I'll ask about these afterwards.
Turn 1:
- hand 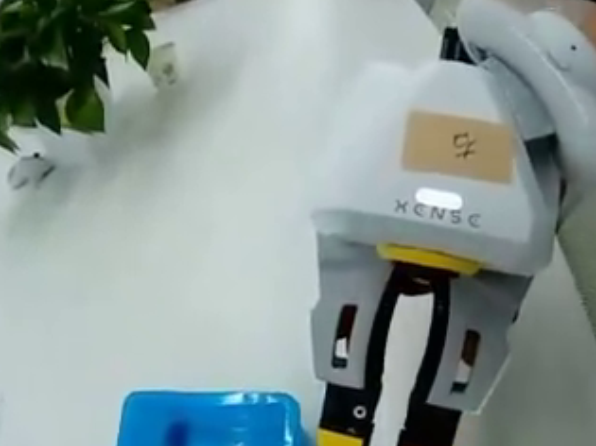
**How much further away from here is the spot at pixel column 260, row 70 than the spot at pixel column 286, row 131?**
about 6.6 inches

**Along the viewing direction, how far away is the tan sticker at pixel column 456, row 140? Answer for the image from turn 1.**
about 3.4 inches

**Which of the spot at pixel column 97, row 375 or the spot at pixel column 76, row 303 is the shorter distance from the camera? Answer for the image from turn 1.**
the spot at pixel column 97, row 375

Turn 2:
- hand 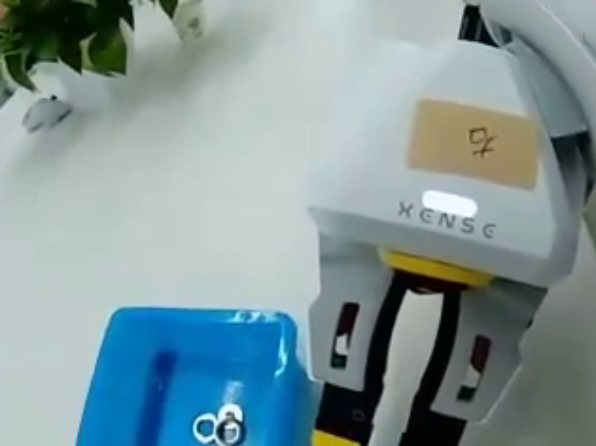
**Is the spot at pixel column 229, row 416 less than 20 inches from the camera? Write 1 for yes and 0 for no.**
1

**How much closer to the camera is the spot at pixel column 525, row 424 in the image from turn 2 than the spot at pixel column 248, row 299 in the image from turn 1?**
5.9 inches

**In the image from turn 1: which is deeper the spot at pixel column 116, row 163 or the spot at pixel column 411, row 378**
the spot at pixel column 116, row 163

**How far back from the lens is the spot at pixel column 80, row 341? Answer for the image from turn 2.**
about 11.2 inches

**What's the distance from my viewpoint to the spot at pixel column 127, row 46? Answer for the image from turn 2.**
about 18.9 inches

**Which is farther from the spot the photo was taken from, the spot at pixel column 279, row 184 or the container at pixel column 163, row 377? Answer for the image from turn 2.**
the spot at pixel column 279, row 184

